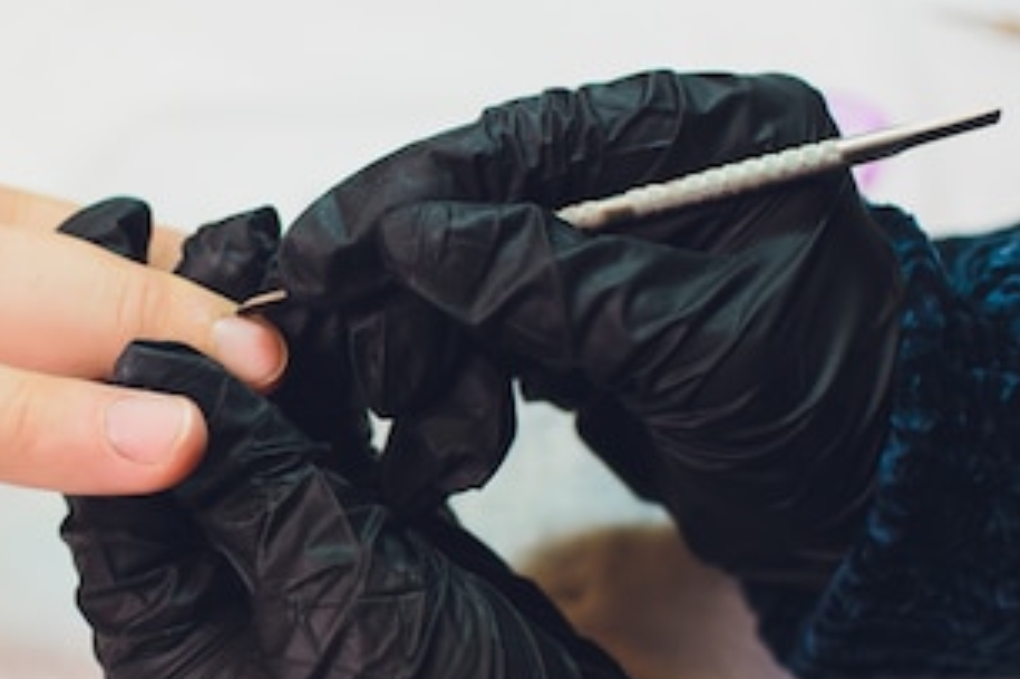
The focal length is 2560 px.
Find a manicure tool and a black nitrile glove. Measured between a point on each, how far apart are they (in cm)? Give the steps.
Manicure tool: pixel (737, 178), depth ≈ 37.1 cm
Black nitrile glove: pixel (352, 657), depth ≈ 36.8 cm
Offset in the image plane ≈ 8.9 cm
Depth offset = 37.1 − 36.8 = 0.3 cm
Total distance = √(offset in the image plane² + depth offset²) = √(8.9² + 0.3²) = 8.9 cm
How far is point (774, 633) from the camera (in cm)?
41.8
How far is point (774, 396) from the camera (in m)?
0.374
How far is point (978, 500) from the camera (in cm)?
37.9
